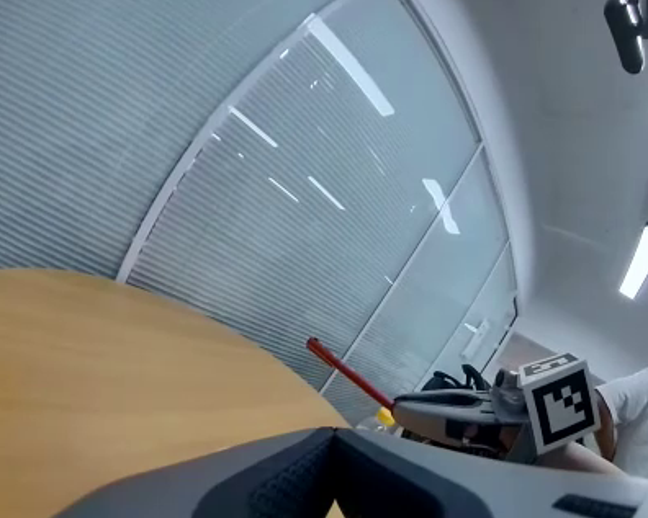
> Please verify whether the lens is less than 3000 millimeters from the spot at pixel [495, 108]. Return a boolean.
true
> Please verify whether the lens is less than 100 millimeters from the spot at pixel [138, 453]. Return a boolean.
false
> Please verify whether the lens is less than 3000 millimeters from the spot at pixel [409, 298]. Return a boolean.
true
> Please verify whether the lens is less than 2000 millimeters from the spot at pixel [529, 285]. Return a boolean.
false
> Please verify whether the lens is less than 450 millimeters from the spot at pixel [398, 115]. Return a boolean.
false
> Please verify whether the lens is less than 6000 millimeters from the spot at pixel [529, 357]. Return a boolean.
true
